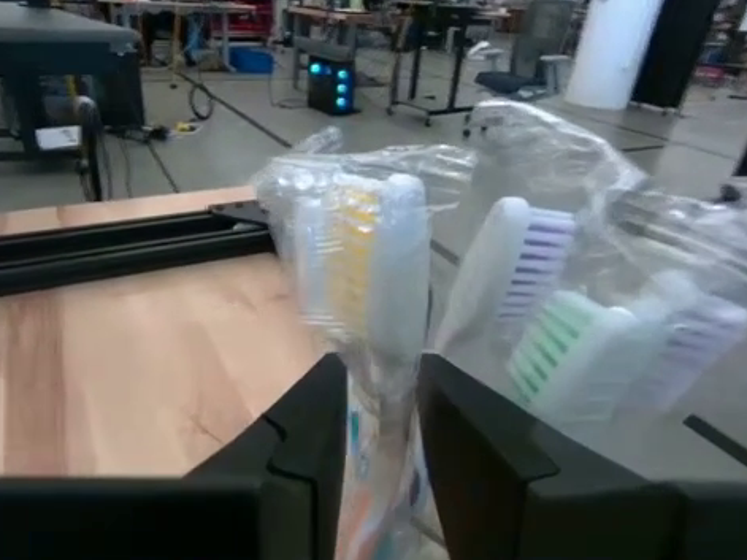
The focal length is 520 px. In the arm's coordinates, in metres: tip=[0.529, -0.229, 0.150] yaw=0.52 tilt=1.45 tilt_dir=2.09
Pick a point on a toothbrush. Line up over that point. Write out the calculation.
Toothbrush: at (381, 260)
Spot straight below the gripper: (383, 372)
Error right in the picture ≈ -0.003 m
Error up in the picture ≈ -0.002 m
Picture right, in the arm's axes = (cos(yaw), sin(yaw)) = (cos(0.52), sin(0.52)) = (0.868, 0.497)
Picture up, in the arm's axes = (-sin(yaw), cos(yaw)) = (-0.497, 0.868)
Move = error right × picture right + error up × picture up = -0.003 × (0.868, 0.497) + (-0.002) × (-0.497, 0.868) = (-0.002, -0.003) m
Target = tip + move = (0.529, -0.229) + (-0.002, -0.003) = (0.527, -0.232) m
Length of the move = √((-0.002)² + (-0.003)²) = 0.004 m
Already lined up (within 0.02 m)? 0.004 < 0.02, so yes
